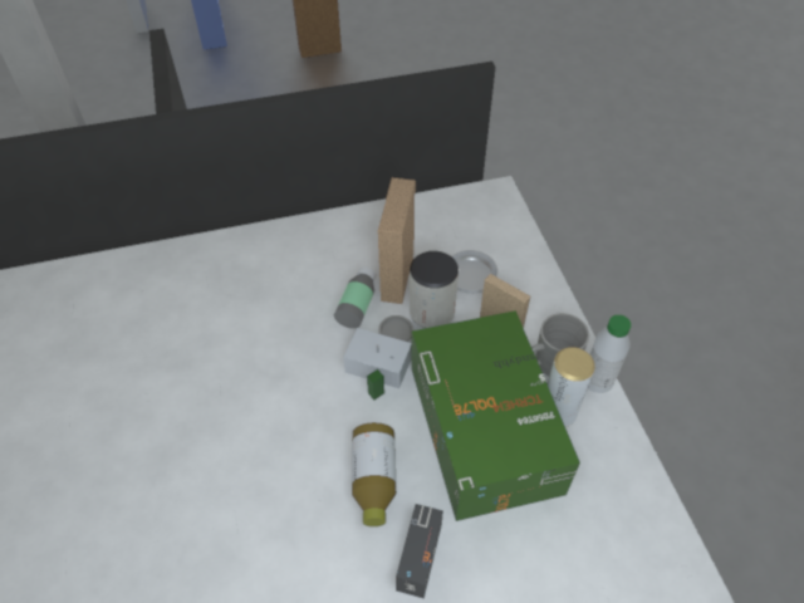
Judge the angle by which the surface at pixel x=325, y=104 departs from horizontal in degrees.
About 90 degrees.
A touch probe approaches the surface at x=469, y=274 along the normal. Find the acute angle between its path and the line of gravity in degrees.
About 0 degrees.
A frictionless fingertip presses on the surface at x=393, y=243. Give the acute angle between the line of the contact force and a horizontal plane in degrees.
About 0 degrees.
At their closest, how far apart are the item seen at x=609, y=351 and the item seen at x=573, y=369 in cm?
About 4 cm.
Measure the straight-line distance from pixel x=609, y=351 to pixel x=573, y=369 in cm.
About 8 cm.
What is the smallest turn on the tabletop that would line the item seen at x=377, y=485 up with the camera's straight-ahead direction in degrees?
About 2 degrees.
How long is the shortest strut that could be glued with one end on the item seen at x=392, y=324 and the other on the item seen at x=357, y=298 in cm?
About 3 cm.
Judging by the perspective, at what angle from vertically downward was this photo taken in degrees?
About 38 degrees.
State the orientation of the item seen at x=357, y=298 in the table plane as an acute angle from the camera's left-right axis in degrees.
About 73 degrees.
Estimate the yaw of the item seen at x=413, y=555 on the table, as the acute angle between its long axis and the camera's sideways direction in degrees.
About 75 degrees.
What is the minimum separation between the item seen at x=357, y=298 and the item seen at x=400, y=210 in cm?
About 1 cm.
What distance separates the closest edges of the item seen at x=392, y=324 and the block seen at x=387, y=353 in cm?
About 1 cm.
